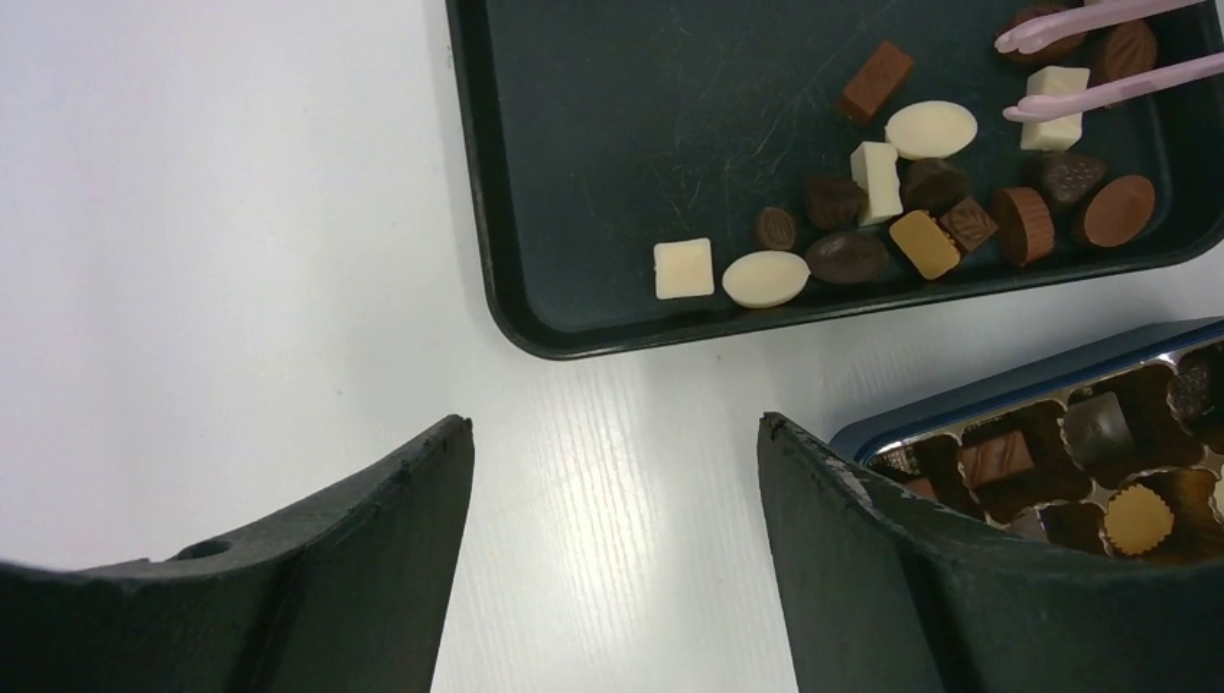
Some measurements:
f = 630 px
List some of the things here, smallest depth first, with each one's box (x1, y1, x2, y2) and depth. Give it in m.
dark brown chocolate: [957, 430, 1033, 489], 0.275 m
round brown chocolate: [992, 188, 1055, 267], 0.276 m
brown oval chocolate: [1072, 175, 1156, 248], 0.276 m
dark brown chocolate: [1023, 153, 1107, 214], 0.280 m
brown oval chocolate: [1088, 20, 1158, 87], 0.280 m
white rectangular chocolate: [1020, 66, 1090, 152], 0.283 m
dark brown chocolate: [901, 159, 970, 217], 0.283 m
dark brown chocolate: [938, 198, 999, 254], 0.285 m
pink tongs: [994, 0, 1224, 123], 0.285 m
dark brown chocolate: [804, 176, 867, 231], 0.286 m
brown oval chocolate: [999, 4, 1085, 66], 0.286 m
white rectangular chocolate: [850, 141, 904, 227], 0.288 m
white oval chocolate: [885, 101, 979, 160], 0.289 m
brown oval chocolate: [805, 231, 888, 284], 0.290 m
brown rectangular chocolate: [836, 40, 914, 126], 0.293 m
white oval chocolate: [723, 251, 810, 309], 0.297 m
brown oval chocolate: [755, 206, 798, 251], 0.299 m
white rectangular chocolate: [654, 238, 714, 300], 0.299 m
black tray: [449, 0, 1224, 358], 0.325 m

